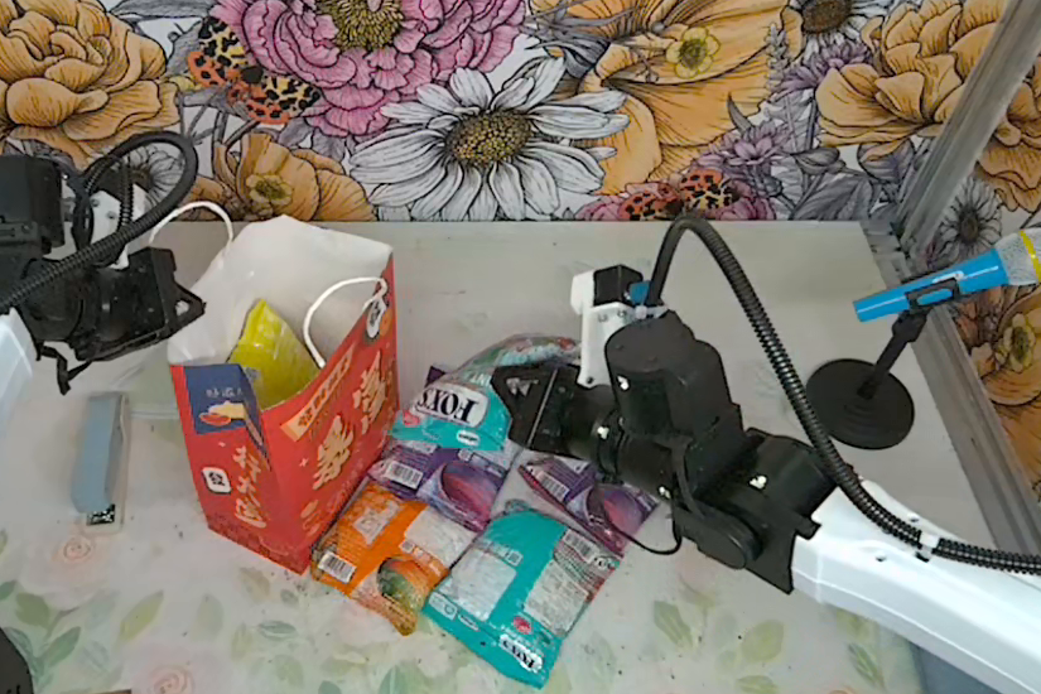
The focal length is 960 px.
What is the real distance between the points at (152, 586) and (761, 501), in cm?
61.0
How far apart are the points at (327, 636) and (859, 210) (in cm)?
88.7
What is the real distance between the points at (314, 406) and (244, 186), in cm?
53.1
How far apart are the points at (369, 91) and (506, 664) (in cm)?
64.5
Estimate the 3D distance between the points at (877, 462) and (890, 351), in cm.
12.5
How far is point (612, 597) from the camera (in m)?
0.926
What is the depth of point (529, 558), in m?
0.914
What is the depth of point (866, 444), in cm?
103.4
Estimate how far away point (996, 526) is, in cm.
99.0
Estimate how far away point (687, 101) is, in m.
1.137
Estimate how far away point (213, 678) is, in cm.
87.6
